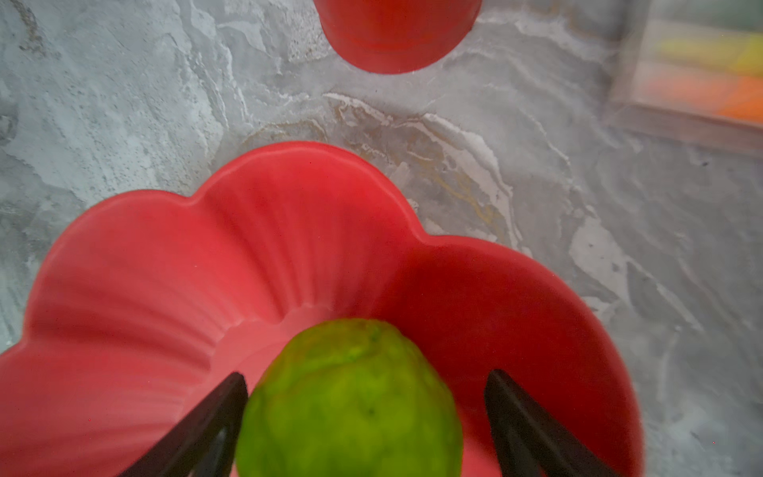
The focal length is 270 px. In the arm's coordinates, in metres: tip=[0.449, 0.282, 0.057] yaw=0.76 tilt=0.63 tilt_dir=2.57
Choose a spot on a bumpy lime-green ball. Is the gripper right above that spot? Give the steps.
Bumpy lime-green ball: at (351, 411)
Going straight down, the gripper lands at: (359, 386)
Offset right in the image ≈ 0.003 m
Offset up in the image ≈ 0.004 m
Image right, in the arm's axes = (cos(yaw), sin(yaw)) = (cos(0.76), sin(0.76)) = (0.725, 0.689)
Image up, in the arm's axes = (-sin(yaw), cos(yaw)) = (-0.689, 0.725)
Move = offset right · image right + offset up · image up = 0.003 · (0.725, 0.689) + 0.004 · (-0.689, 0.725) = (-0.001, 0.005) m
Goal = tip + move = (0.449, 0.282) + (-0.001, 0.005) = (0.448, 0.287) m
Length of the move = √((-0.001)² + 0.005²) = 0.005 m
Lined up (within 0.02 m)? 0.005 < 0.02, so yes
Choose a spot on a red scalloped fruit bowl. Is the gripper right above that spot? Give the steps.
Red scalloped fruit bowl: at (179, 287)
Going straight down, the gripper lands at: (359, 386)
Offset right in the image ≈ -0.088 m
Offset up in the image ≈ 0.032 m
Image right, in the arm's axes = (cos(yaw), sin(yaw)) = (cos(0.76), sin(0.76)) = (0.725, 0.689)
Image up, in the arm's axes = (-sin(yaw), cos(yaw)) = (-0.689, 0.725)
Move = offset right · image right + offset up · image up = -0.088 · (0.725, 0.689) + 0.032 · (-0.689, 0.725) = (-0.086, -0.037) m
Goal = tip + move = (0.449, 0.282) + (-0.086, -0.037) = (0.363, 0.245) m
Length of the move = √((-0.086)² + (-0.037)²) = 0.094 m
Lined up (within 0.02 m)? 0.094 ≥ 0.02, so no
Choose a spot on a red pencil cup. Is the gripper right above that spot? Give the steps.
Red pencil cup: at (388, 35)
Going straight down, the gripper lands at: (359, 386)
Offset right in the image ≈ 0.012 m
Offset up in the image ≈ 0.138 m
Image right, in the arm's axes = (cos(yaw), sin(yaw)) = (cos(0.76), sin(0.76)) = (0.725, 0.689)
Image up, in the arm's axes = (-sin(yaw), cos(yaw)) = (-0.689, 0.725)
Move = offset right · image right + offset up · image up = 0.012 · (0.725, 0.689) + 0.138 · (-0.689, 0.725) = (-0.086, 0.108) m
Goal = tip + move = (0.449, 0.282) + (-0.086, 0.108) = (0.363, 0.390) m
Length of the move = √((-0.086)² + 0.108²) = 0.138 m
Lined up (within 0.02 m)? 0.138 ≥ 0.02, so no
